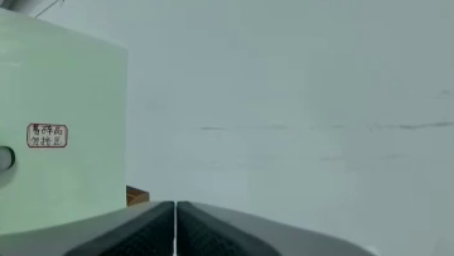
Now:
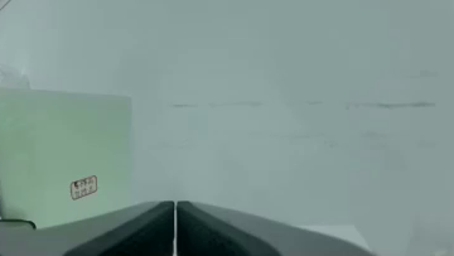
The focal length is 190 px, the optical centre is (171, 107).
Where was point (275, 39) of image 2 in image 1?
[300, 64]
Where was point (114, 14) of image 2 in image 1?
[140, 36]
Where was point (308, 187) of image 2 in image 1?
[331, 209]
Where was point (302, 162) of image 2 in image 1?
[325, 184]
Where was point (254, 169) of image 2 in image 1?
[278, 191]
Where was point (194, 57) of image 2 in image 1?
[220, 81]
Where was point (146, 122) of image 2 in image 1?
[173, 143]
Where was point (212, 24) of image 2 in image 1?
[237, 48]
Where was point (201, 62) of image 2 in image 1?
[227, 86]
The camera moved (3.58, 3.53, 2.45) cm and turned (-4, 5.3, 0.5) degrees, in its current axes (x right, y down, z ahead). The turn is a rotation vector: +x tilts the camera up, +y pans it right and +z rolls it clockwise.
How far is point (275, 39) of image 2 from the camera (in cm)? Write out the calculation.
In image 1: (300, 64)
Lens distortion: too large to triangulate
Depth: about 59.2 cm
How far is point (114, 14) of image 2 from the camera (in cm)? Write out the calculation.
In image 1: (140, 36)
Lens distortion: too large to triangulate
Depth: about 86.1 cm
